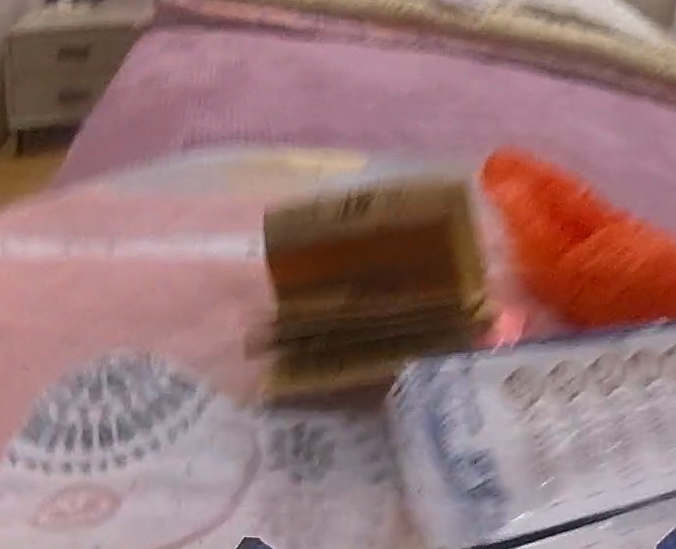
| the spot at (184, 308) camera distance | 9.4 inches. |
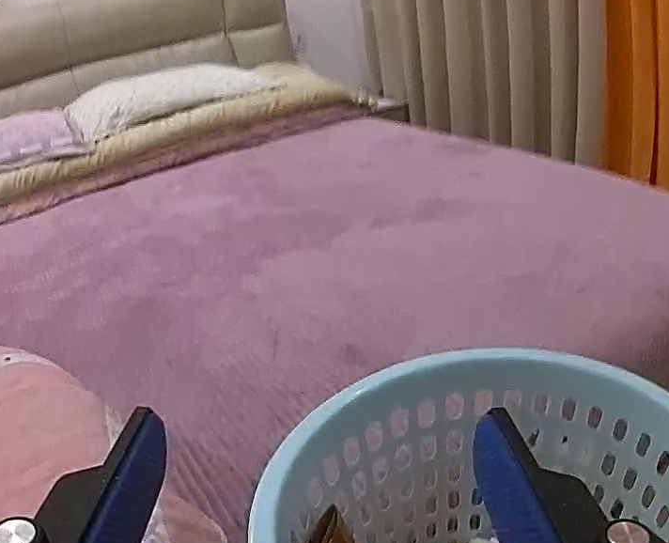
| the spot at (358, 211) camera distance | 44.5 inches. |
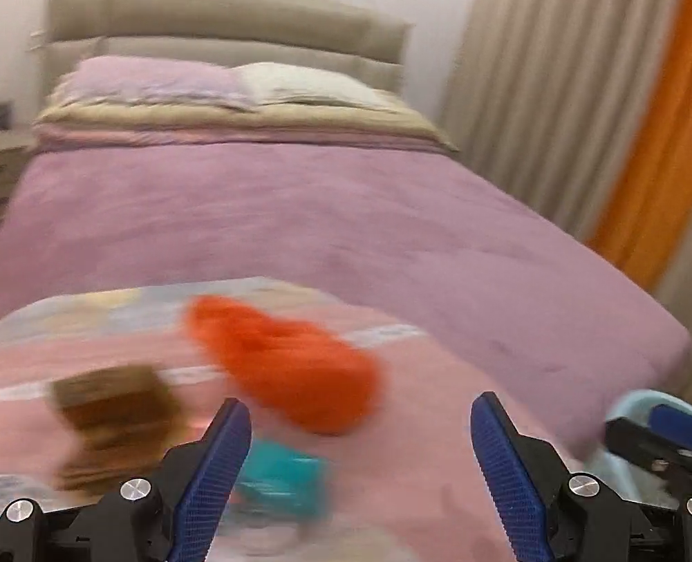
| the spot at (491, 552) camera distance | 8.5 inches. |
